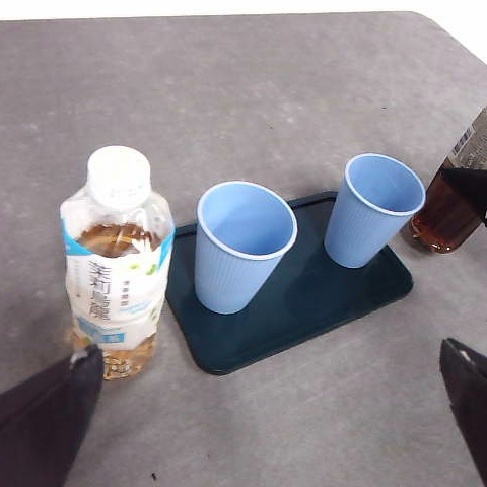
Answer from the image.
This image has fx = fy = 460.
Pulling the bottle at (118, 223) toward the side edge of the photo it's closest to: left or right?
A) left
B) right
A) left
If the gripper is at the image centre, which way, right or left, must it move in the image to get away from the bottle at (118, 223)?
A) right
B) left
A) right
